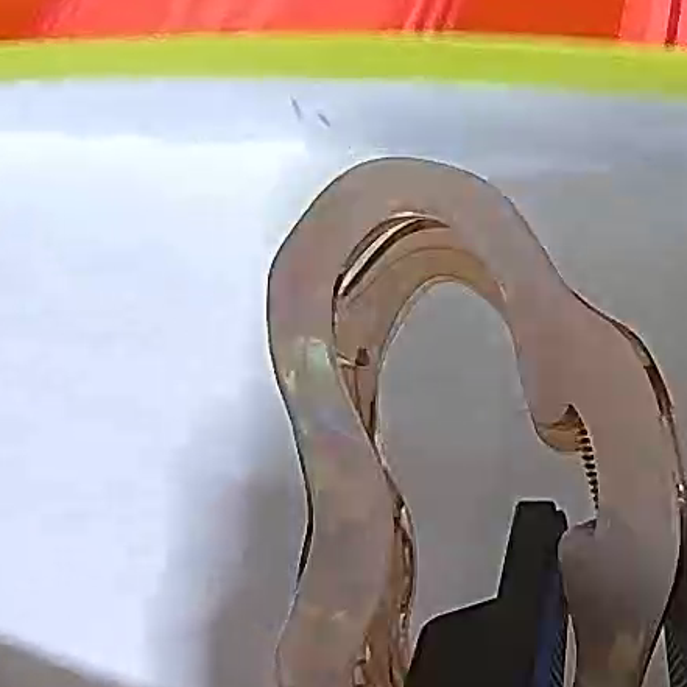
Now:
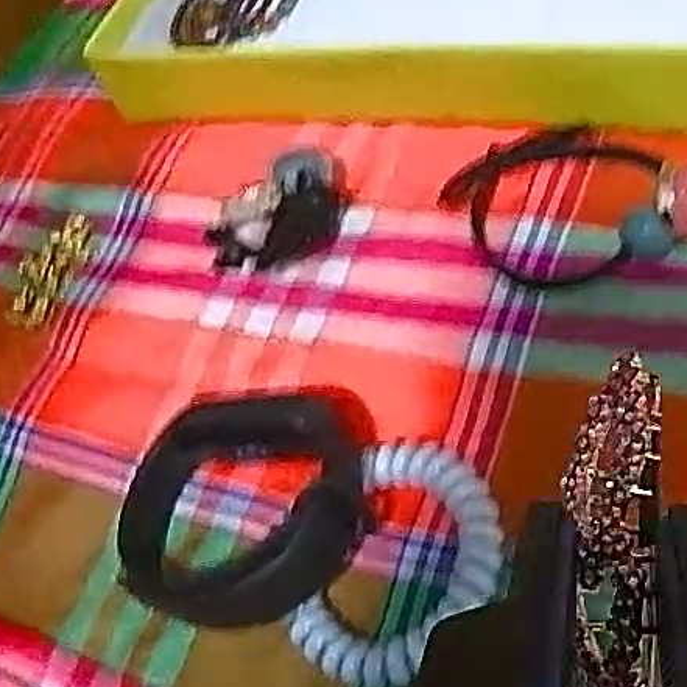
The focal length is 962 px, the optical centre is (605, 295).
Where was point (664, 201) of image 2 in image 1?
out of view
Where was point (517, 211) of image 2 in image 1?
out of view
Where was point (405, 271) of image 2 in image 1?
out of view
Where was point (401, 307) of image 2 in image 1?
out of view
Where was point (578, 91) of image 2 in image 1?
out of view
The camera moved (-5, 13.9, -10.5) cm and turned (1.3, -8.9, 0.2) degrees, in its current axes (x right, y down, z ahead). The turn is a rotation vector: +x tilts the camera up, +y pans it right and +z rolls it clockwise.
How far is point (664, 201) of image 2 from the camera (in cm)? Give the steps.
In image 1: out of view, so can't triangulate
Depth ~ 22.0 cm
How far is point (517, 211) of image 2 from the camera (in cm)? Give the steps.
In image 1: out of view, so can't triangulate
Depth ~ 24.7 cm
